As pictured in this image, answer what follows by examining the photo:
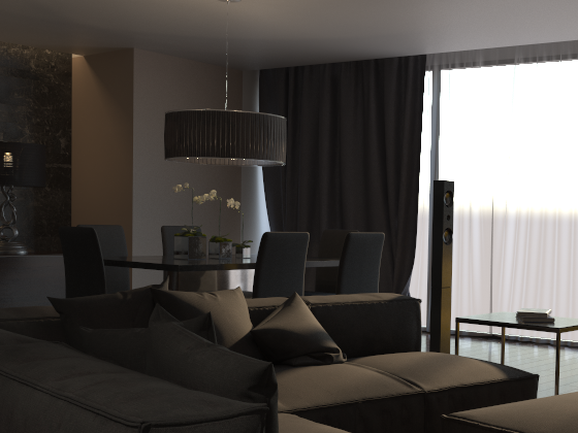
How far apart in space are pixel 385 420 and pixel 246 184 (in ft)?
20.4

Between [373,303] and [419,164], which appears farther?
[419,164]

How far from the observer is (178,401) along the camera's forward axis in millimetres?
1775

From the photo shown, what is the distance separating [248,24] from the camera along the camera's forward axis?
7071mm

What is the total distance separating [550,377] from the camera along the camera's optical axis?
5.94m

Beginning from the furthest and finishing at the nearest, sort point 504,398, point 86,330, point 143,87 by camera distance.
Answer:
1. point 143,87
2. point 504,398
3. point 86,330

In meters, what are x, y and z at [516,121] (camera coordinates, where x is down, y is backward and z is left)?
(-0.84, -7.77, -1.98)

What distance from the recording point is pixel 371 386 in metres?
3.44

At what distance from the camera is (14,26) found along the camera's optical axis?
7.65m

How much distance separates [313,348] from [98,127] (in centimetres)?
548

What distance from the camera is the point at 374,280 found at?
597 centimetres

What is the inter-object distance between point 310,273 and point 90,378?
691cm

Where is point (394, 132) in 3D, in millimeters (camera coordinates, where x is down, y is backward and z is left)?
(-781, -8423, -982)

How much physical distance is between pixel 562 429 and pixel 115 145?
6.41 metres

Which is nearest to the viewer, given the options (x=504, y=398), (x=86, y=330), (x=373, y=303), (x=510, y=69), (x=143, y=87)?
(x=86, y=330)

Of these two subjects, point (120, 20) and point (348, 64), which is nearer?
point (120, 20)

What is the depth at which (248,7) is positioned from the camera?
21.4 feet

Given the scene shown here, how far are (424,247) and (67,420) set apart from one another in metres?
6.69

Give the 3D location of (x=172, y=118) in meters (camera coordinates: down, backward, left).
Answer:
(-0.63, -6.07, 0.73)

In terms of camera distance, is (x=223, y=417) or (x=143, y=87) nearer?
(x=223, y=417)

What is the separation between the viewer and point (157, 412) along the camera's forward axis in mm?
1709

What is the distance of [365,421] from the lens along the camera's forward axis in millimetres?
3283

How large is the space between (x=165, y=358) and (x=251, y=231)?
7.24m
